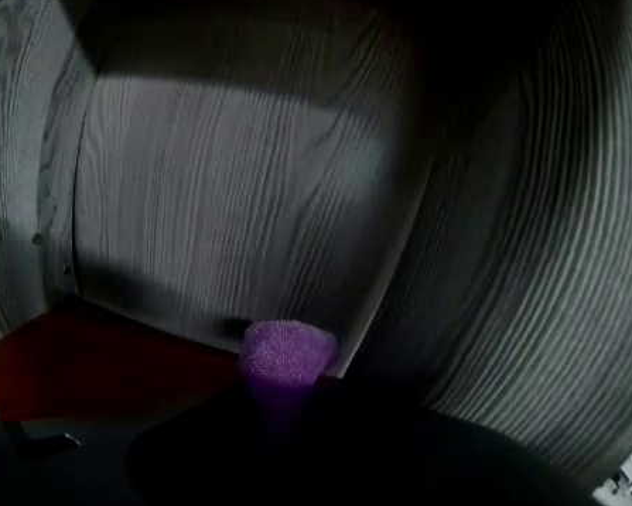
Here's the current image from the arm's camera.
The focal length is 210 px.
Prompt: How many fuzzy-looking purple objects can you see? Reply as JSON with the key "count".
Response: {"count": 1}

Prompt: I'm checking: the grey back wall at (236, 195) further than 2 inches from the camera? (Y/N)
Response: Y.

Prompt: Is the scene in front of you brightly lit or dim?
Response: It is dim, with much of the scene in deep shadow.

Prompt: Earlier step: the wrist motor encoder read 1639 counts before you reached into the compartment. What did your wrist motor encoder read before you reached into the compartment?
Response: It read 1639 counts.

Prompt: If I'm looking through this camera, how far away is the surface at (357, 270) in inches?
Response: 5.6 inches.

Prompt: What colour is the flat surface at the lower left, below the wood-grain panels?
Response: Dark red

